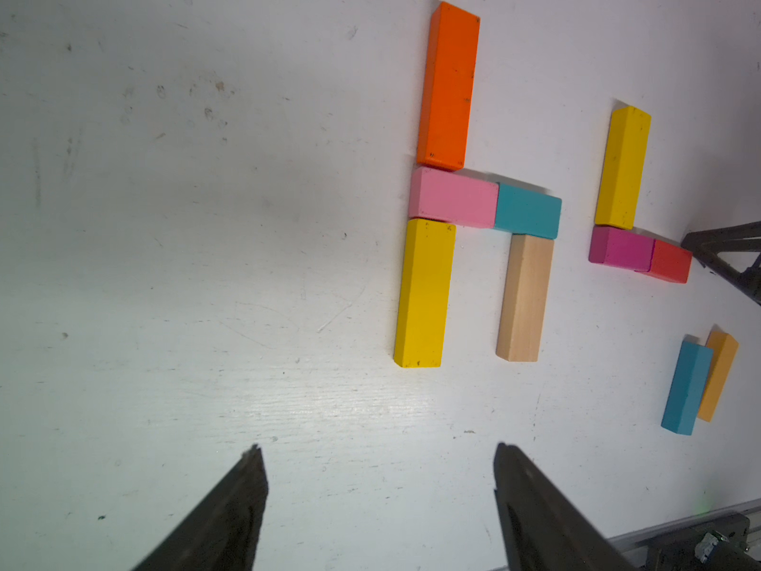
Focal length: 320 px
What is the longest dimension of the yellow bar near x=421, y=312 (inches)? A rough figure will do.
That's around 3 in.

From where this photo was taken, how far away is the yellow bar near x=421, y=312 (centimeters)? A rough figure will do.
I'd estimate 20 cm.

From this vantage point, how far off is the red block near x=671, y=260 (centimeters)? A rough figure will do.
Roughly 29 cm from the viewpoint.

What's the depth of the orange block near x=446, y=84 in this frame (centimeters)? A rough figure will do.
It's 20 cm away.

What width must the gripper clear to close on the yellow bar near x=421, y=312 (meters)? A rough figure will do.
It measures about 0.03 m.

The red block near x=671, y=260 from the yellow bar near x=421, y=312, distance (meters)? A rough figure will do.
~0.26 m

